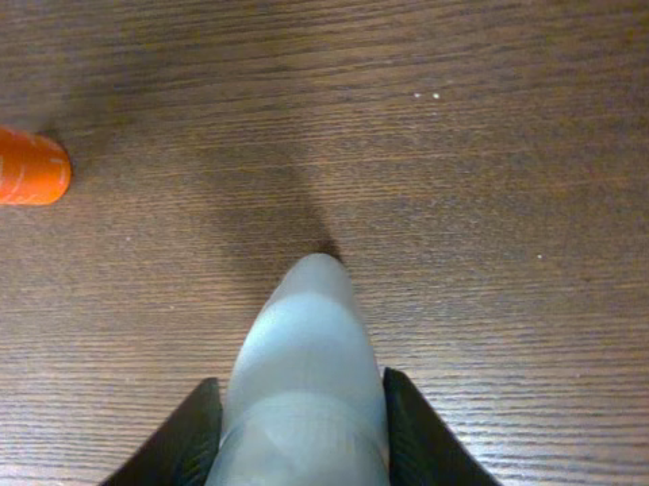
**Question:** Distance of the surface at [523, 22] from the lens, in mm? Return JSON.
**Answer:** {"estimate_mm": 163}

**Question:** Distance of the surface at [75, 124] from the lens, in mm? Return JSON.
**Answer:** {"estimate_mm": 167}

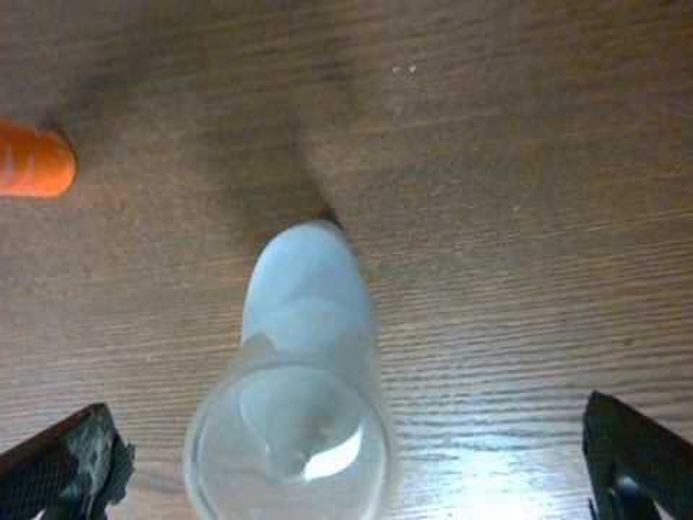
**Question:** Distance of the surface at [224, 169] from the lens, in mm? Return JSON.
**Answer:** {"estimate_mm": 194}

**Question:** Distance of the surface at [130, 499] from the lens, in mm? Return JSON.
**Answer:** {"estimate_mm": 212}

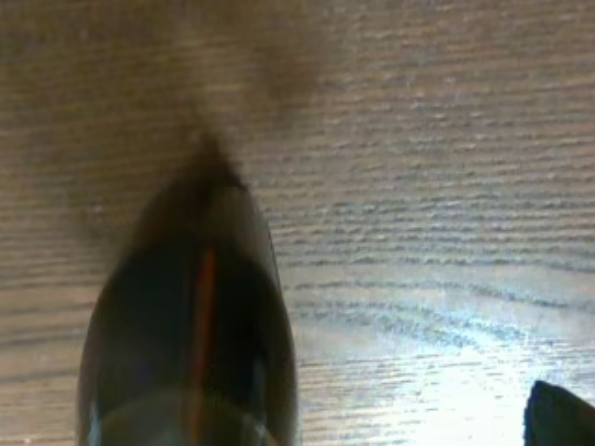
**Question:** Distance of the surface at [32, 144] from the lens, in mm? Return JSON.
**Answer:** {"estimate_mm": 139}

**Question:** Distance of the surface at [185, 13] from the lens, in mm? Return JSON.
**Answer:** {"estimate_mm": 135}

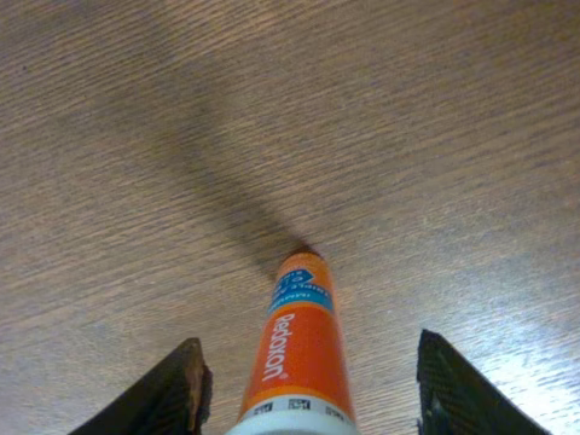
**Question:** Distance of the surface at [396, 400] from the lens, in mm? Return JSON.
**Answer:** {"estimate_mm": 206}

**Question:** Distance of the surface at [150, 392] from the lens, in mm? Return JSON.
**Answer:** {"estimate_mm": 67}

